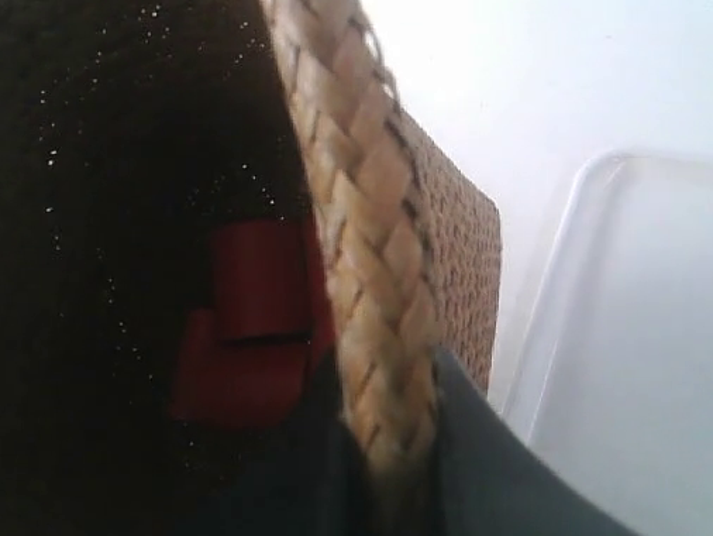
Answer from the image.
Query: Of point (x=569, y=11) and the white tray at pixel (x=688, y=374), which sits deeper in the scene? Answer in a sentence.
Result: I think point (x=569, y=11).
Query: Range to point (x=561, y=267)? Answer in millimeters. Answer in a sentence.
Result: I'd say 388 mm.
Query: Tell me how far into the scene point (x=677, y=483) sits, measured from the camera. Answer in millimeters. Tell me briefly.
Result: Looks like 337 mm.
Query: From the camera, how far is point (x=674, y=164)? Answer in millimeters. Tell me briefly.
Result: Maybe 387 mm.
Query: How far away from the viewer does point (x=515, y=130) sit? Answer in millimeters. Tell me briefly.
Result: Looks like 427 mm.
